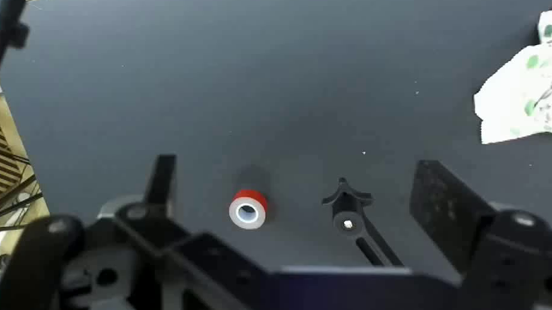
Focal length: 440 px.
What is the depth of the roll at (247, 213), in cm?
62.7
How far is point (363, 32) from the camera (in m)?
0.52
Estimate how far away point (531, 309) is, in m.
0.08
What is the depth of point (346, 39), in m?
0.53
